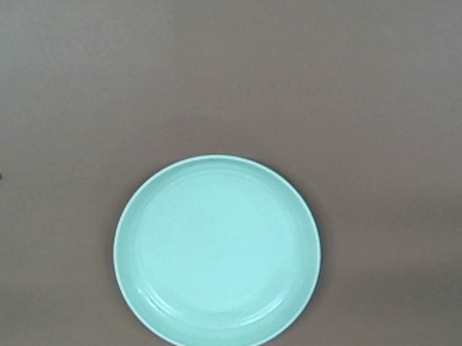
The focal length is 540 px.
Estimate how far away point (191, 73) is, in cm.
51.0
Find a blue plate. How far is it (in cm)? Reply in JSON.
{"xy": [217, 246], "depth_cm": 53.7}
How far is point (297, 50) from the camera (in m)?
0.507
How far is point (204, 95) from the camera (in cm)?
51.4
